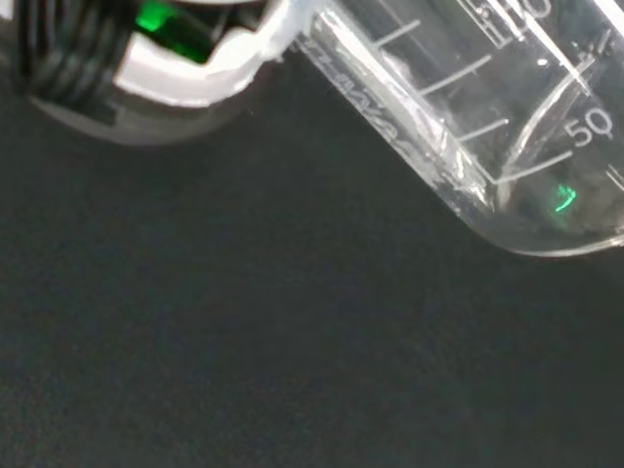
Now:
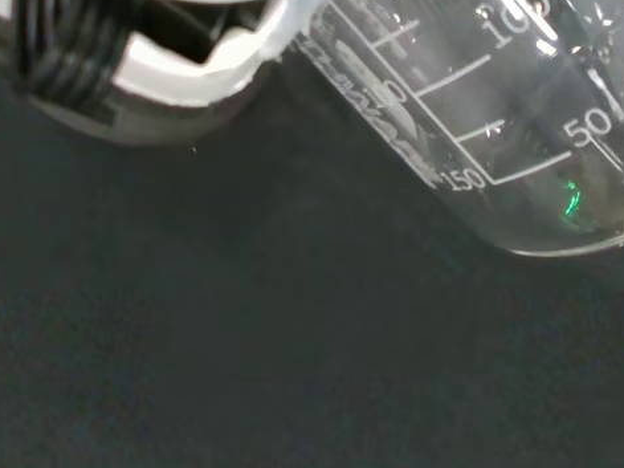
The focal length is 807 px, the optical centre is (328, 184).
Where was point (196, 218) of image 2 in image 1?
[128, 167]
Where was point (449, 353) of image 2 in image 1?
[394, 310]
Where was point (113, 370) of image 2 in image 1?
[35, 335]
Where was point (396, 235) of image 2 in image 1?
[343, 188]
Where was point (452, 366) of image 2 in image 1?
[396, 324]
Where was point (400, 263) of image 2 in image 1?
[347, 217]
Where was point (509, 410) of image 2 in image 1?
[451, 366]
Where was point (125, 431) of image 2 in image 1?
[49, 400]
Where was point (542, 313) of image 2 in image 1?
[487, 268]
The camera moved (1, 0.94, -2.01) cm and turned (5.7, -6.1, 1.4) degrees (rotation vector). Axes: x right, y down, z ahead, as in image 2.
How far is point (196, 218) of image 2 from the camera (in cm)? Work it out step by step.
In image 1: (128, 167)
Lens distortion: small
Without the rotation = (128, 167) rotated by (-5.7, 6.1, -1.4) degrees = (217, 251)
Parallax in y = 251 - 218 = 33 px
Pixels from centre = 251 - 184 = 67 px
Depth = (focal length * move down - pixels from centre * move ahead) / parallax = (807 * 0.94 - 67 * (-2.01)) / 33 = (758.58 - (-134.67)) / 33 = 893.25 / 33 = 27.1 cm
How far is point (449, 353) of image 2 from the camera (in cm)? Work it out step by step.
In image 1: (394, 310)
Lens distortion: small
Without the rotation = (394, 310) rotated by (-5.7, 6.1, -1.4) degrees = (488, 394)
Parallax in y = 394 - 353 = 41 px
Pixels from centre = 394 - 184 = 210 px
Depth = (focal length * move down - pixels from centre * move ahead) / parallax = (807 * 0.94 - 210 * (-2.01)) / 41 = (758.58 - (-422.1)) / 41 = 1180.68 / 41 = 28.8 cm
